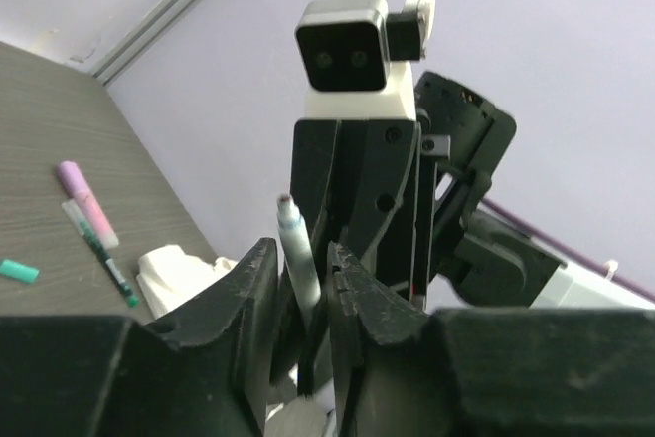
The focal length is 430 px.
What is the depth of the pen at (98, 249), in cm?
48.9
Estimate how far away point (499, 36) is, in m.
0.643
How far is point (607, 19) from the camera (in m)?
0.608
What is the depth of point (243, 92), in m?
0.741
